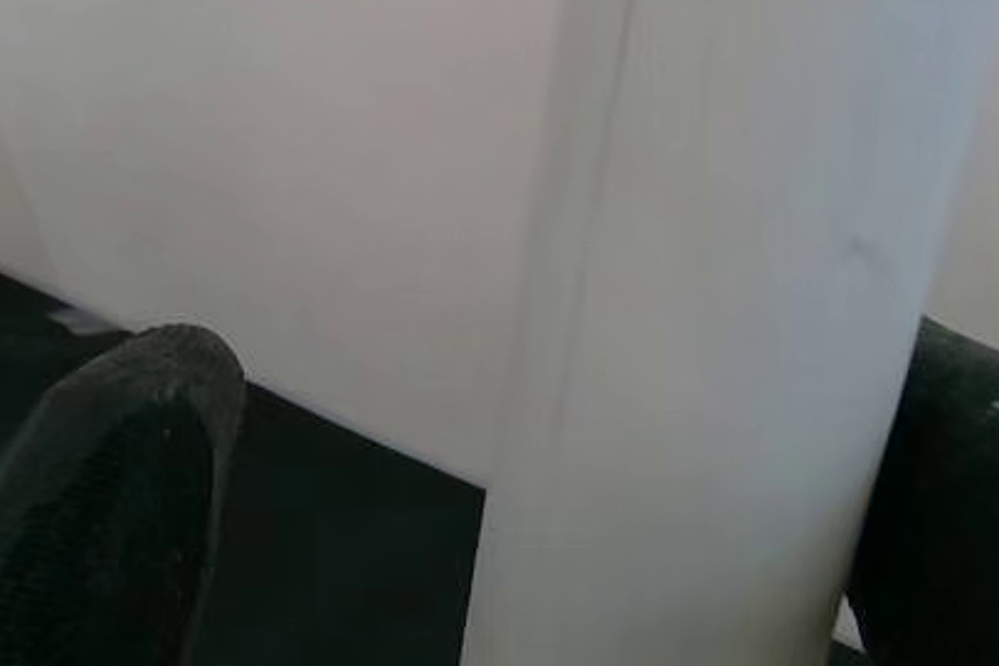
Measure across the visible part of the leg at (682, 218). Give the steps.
True size ≈ 2.9 cm
Edges: (541, 196), (935, 258)
Size in the image = sqrt((935 - 541)^2 + (258 - 196)^2) = 399 px
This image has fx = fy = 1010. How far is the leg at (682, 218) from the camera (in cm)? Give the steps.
Distance from the camera = focal length * true size / size in the image = 1010 * 2.9 / 399 = 7.3 cm
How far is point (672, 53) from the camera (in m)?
0.067
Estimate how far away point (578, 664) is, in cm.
7.7
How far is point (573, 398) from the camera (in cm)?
7.4
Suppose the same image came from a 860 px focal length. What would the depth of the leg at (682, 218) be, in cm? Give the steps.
Distance from the camera = focal length * true size / size in the image = 860 * 2.9 / 399 = 6.3 cm
